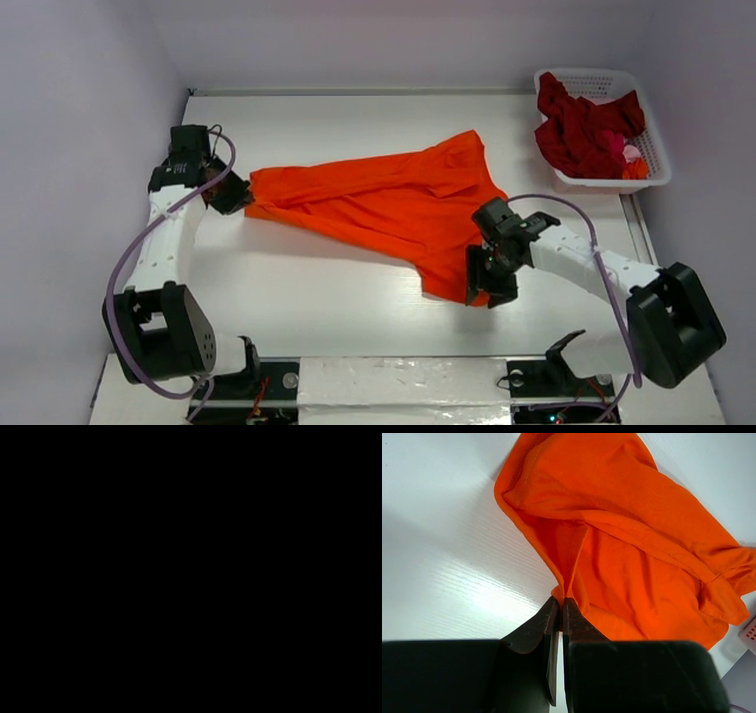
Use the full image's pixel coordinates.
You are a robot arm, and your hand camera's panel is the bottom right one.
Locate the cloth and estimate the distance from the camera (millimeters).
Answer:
(628, 538), 308 millimeters

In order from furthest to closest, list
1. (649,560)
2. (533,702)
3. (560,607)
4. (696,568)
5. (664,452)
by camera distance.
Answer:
1. (696,568)
2. (649,560)
3. (664,452)
4. (560,607)
5. (533,702)

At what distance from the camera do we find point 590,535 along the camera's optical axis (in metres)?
0.292

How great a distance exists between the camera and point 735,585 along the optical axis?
1.523 ft

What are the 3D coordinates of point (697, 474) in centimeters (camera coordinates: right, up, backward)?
(18.4, 14.7, -32.8)

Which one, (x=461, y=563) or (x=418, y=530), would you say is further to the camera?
(x=461, y=563)

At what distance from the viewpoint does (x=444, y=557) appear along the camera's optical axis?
237 millimetres

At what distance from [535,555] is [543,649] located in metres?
0.215

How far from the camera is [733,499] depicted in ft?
1.261

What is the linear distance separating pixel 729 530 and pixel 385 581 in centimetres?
52.1

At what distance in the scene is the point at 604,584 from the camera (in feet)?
1.104

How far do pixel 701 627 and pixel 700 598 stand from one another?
0.074 m

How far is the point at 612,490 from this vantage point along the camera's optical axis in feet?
0.908

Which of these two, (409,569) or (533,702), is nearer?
(533,702)

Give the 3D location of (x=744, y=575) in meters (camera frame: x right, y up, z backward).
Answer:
(0.353, 0.003, -0.461)

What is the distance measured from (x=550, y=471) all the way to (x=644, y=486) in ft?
0.417

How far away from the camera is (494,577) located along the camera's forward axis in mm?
268

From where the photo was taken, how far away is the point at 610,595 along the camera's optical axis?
0.348 meters
